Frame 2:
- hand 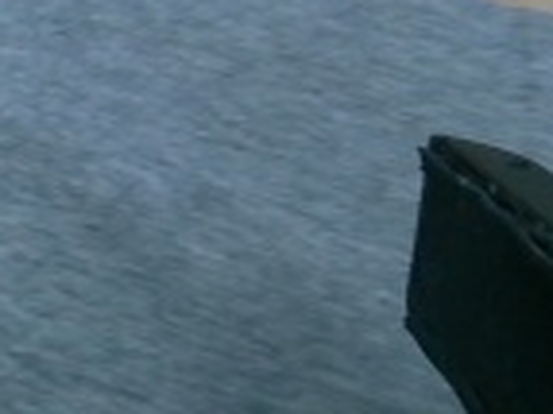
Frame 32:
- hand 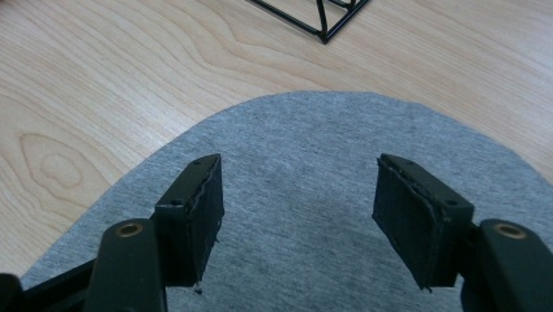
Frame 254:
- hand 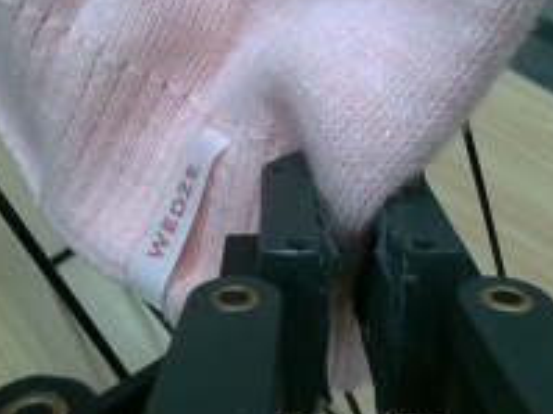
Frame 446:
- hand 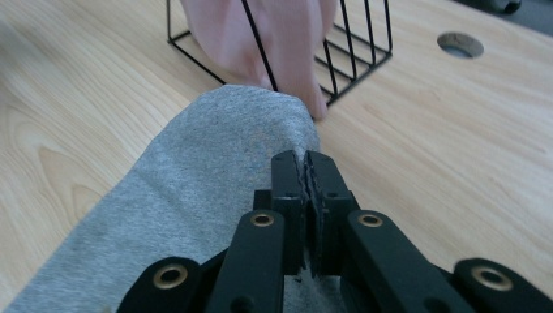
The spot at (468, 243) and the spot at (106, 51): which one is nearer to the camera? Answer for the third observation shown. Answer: the spot at (106, 51)
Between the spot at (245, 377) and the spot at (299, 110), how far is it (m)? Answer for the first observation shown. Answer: 0.045 metres
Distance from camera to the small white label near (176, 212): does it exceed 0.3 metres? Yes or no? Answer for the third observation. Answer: no
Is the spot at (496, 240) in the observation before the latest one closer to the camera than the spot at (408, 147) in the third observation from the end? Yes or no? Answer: no
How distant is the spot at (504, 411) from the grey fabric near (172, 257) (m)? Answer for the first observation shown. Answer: 0.056 metres
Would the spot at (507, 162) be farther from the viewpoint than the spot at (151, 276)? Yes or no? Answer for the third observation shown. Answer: yes
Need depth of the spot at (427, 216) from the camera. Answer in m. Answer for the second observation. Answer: 0.071 metres
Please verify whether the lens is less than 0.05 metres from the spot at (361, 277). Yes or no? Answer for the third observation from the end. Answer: no
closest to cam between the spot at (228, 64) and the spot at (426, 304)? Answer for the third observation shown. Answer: the spot at (426, 304)
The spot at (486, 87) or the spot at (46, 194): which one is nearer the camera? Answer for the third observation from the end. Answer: the spot at (46, 194)
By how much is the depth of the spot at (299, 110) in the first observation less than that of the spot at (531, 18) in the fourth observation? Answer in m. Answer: 1.217 metres
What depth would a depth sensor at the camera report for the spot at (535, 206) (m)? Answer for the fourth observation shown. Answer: 0.211 metres
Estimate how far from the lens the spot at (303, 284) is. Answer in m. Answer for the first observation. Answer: 0.133 metres
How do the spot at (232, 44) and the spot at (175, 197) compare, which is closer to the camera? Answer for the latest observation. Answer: the spot at (175, 197)
